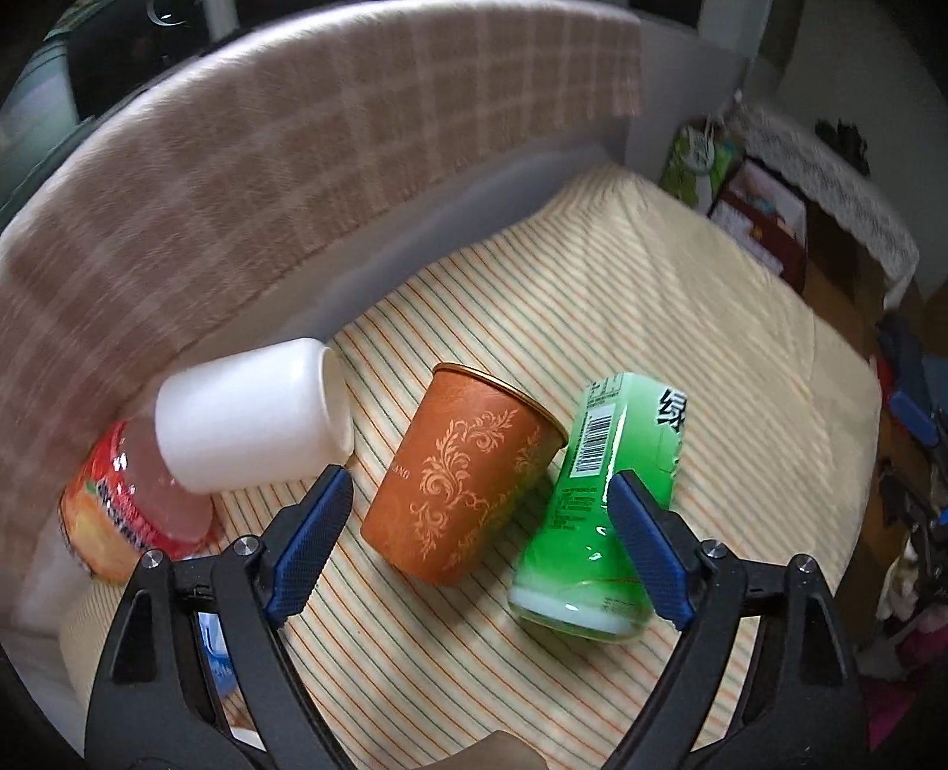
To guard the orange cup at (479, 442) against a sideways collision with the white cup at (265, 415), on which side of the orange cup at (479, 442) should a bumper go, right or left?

Left.

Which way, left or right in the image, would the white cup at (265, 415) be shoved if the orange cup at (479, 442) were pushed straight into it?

Left.

